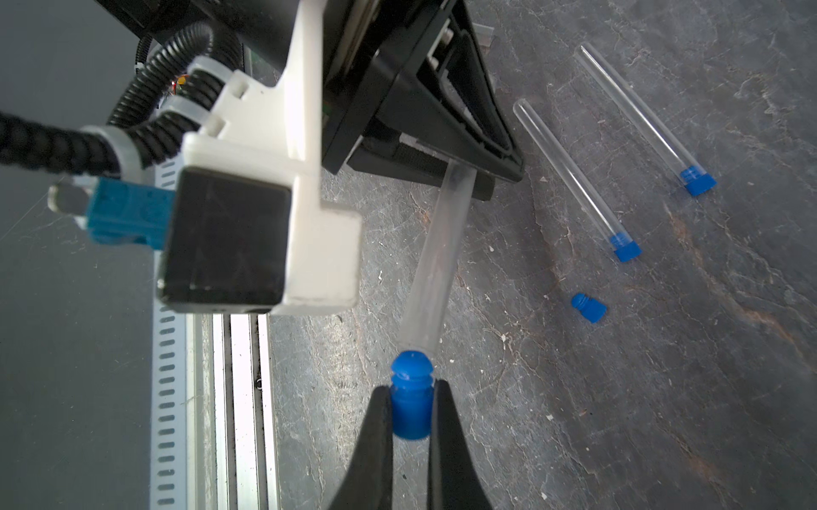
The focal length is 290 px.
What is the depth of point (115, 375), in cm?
29.7
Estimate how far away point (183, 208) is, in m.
0.062
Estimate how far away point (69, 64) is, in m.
0.387
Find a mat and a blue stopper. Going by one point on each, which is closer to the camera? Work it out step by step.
Mat: pixel (664, 396), depth ≈ 21.8 cm
Blue stopper: pixel (410, 416), depth ≈ 8.7 cm
Depths: 8.7 < 21.8
Answer: blue stopper
